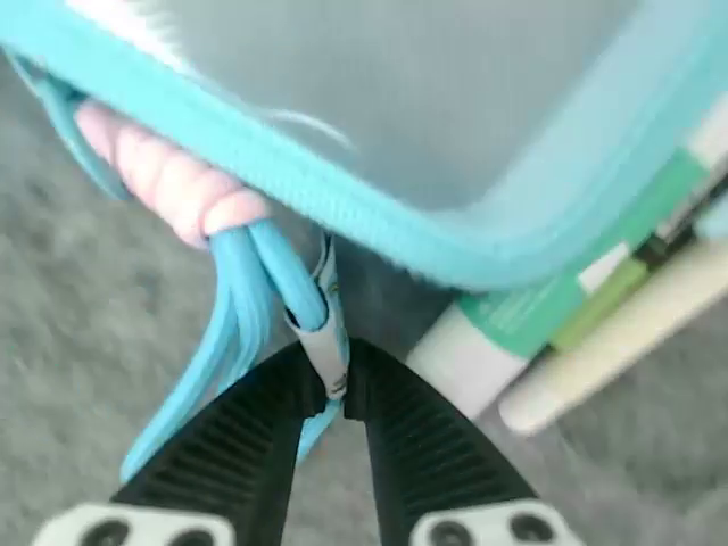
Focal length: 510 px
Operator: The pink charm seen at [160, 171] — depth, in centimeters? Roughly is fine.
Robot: Depth: 8 centimeters.
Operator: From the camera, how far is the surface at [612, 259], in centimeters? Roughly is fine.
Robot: Depth: 10 centimeters.
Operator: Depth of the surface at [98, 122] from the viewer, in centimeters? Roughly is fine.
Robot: About 9 centimeters.
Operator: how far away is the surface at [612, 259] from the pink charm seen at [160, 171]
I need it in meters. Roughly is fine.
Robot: Best guess: 0.08 meters.
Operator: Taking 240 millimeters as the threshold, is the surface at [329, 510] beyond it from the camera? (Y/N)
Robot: N
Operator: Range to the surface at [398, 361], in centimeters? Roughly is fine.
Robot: Roughly 12 centimeters from the viewpoint.
